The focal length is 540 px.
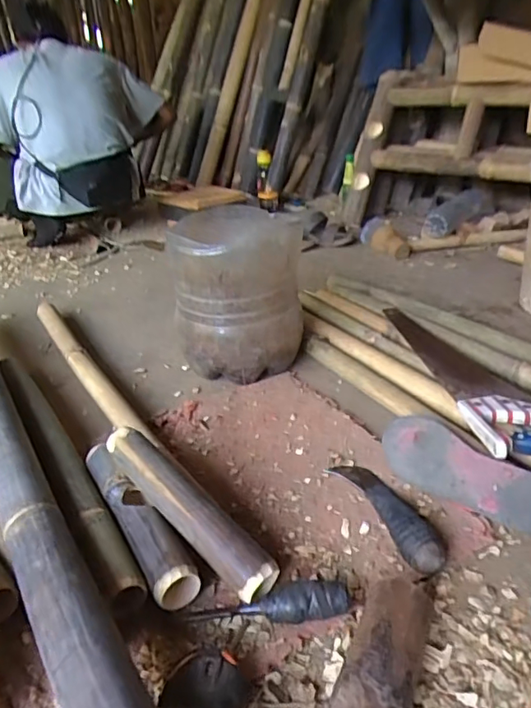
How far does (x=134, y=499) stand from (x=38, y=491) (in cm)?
11.3

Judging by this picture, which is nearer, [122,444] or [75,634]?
[75,634]

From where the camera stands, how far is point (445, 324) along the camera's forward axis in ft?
3.511

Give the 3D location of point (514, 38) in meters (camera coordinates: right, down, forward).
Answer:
(0.658, -0.836, 1.420)

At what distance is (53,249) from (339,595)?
1492 mm

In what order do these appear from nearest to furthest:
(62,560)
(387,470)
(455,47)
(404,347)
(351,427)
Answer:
(62,560), (387,470), (351,427), (404,347), (455,47)

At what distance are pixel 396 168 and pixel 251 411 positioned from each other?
1202 millimetres

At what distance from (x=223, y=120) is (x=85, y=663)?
2601 mm

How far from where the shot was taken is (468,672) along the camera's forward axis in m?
0.509

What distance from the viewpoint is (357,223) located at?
1.828 meters

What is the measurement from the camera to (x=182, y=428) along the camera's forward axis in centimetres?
85.4

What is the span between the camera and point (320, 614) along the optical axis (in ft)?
1.795

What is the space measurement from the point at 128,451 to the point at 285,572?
0.236 metres

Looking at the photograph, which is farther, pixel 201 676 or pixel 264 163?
pixel 264 163

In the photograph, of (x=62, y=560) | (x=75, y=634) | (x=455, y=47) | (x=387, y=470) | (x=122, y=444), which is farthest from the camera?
(x=455, y=47)

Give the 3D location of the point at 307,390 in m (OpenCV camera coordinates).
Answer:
(0.073, 0.065, 0.947)

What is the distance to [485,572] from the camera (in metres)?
0.607

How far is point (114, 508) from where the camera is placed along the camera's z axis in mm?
653

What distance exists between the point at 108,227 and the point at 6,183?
34.5 centimetres

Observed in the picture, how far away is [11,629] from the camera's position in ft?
1.786

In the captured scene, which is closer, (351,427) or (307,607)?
(307,607)

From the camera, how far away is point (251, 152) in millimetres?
2302

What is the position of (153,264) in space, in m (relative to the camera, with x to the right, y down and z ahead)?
(-0.336, -0.267, 1.608)
